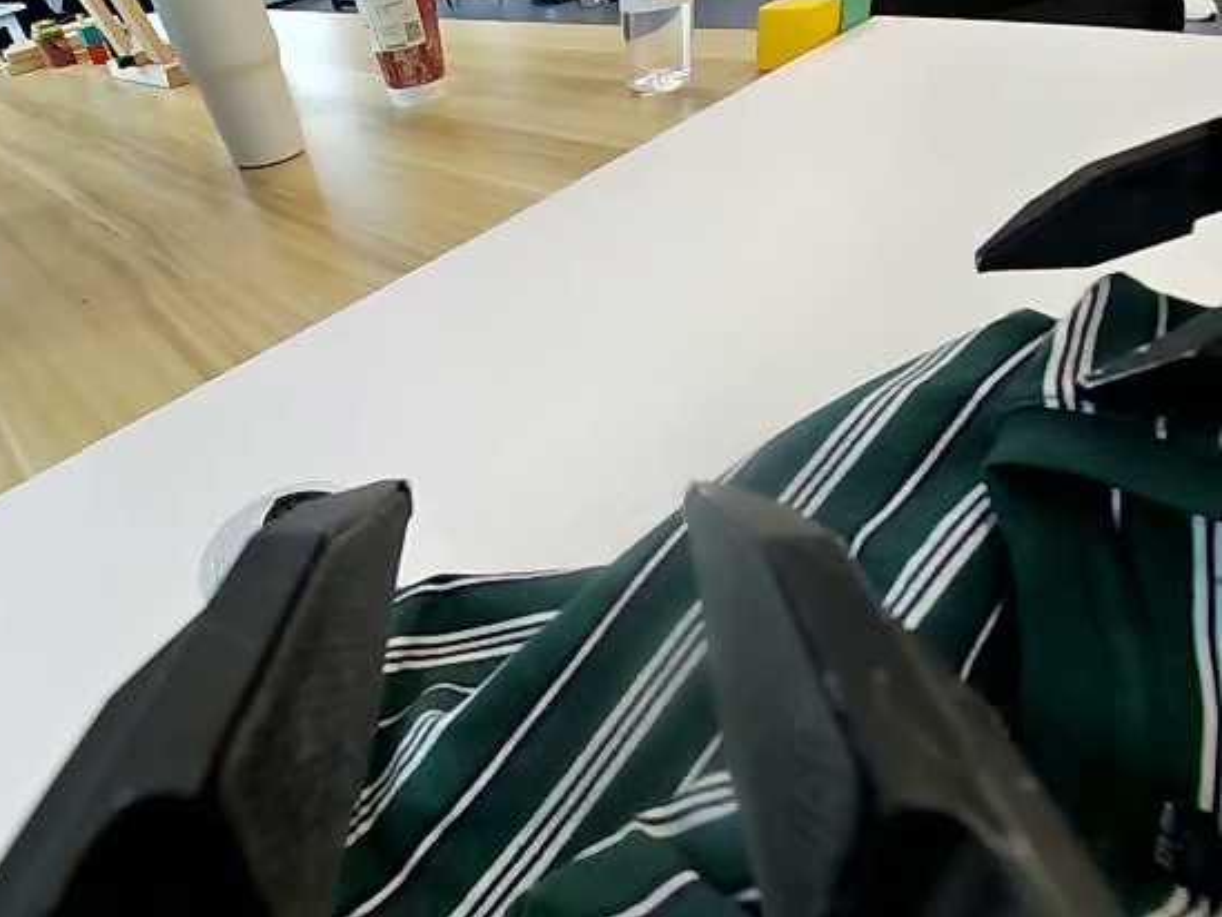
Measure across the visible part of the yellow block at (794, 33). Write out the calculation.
Actual span ≈ 5.7 cm
Opposite edges: (757, 33), (835, 33)
Span in the image = 835 - 757 = 78 px
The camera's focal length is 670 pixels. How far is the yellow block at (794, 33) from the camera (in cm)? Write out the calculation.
Distance from the camera = focal length × actual span / span in the image = 670 × 5.7 / 78 = 49.0 cm
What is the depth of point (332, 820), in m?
0.071
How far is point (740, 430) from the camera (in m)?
0.242
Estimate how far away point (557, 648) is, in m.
0.164
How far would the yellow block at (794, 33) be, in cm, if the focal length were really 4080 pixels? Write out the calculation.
Distance from the camera = focal length × actual span / span in the image = 4080 × 5.7 / 78 = 298.2 cm
